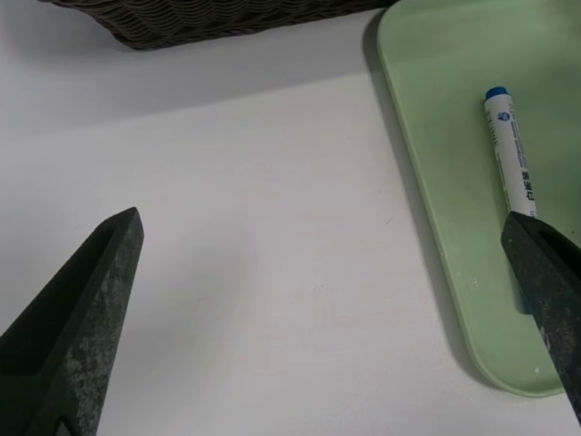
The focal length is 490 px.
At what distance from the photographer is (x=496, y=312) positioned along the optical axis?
0.931 ft

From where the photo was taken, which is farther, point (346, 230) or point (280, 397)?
point (346, 230)

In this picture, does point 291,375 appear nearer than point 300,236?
Yes

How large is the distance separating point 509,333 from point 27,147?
326 mm

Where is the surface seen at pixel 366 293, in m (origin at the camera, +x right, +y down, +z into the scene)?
(0.045, 0.045, 0.290)

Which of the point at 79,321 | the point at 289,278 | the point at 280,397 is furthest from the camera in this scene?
the point at 289,278

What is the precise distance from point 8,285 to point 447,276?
0.265 meters

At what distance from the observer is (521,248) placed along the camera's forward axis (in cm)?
11.7

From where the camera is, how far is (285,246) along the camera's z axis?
0.299m

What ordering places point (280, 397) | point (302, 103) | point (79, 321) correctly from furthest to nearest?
point (302, 103) > point (280, 397) > point (79, 321)

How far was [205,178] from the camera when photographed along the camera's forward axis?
1.028 ft

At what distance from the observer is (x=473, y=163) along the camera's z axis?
1.029 feet

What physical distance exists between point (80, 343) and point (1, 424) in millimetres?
20

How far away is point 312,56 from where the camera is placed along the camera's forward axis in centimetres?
34.1

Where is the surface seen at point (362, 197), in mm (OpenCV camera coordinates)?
(45, -13, 309)

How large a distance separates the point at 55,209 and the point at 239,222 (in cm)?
11.8

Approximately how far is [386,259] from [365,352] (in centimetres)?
5.7

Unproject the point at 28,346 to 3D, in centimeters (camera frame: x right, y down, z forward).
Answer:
(-4.3, 2.1, 7.8)

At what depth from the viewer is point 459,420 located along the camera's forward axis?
267mm

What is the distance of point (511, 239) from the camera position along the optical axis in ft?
0.400

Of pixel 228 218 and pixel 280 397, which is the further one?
pixel 228 218

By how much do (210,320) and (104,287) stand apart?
7.70 inches

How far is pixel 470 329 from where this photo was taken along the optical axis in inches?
10.95
